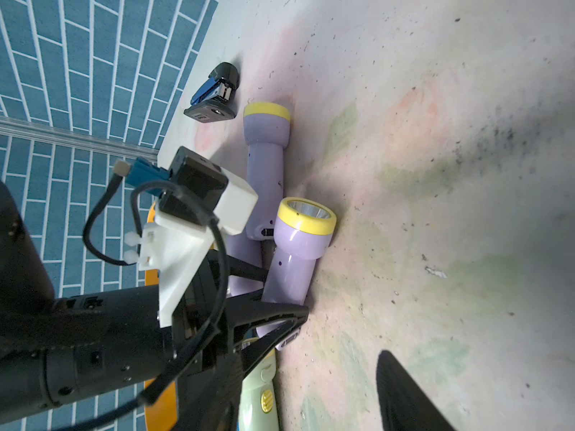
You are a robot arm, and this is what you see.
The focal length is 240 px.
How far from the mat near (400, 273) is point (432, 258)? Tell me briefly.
Somewhere around 22 millimeters.

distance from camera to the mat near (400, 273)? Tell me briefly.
Maybe 152 millimeters.

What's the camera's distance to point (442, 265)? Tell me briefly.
Close to 133 millimeters.

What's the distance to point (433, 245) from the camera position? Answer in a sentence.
Point (433, 245) sits about 138 millimeters away.

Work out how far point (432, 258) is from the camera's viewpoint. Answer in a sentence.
The depth is 137 millimeters.

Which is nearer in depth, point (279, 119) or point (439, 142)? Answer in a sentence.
That's point (439, 142).

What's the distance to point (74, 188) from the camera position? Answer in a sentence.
The camera is 741 millimeters from point (74, 188).

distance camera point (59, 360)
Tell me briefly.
Close to 126 millimeters.

